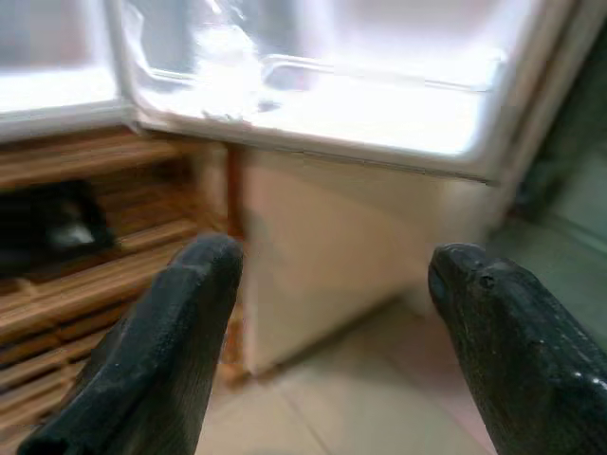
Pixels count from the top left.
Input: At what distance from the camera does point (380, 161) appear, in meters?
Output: ~0.351 m
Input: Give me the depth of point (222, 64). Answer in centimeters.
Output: ~33.8 cm
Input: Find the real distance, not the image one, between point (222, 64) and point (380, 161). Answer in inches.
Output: ~6.5 in
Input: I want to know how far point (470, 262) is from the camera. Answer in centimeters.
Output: ~8.4 cm
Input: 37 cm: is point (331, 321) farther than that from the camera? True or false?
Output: true
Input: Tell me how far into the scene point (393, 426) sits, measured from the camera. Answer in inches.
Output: ~32.5 in
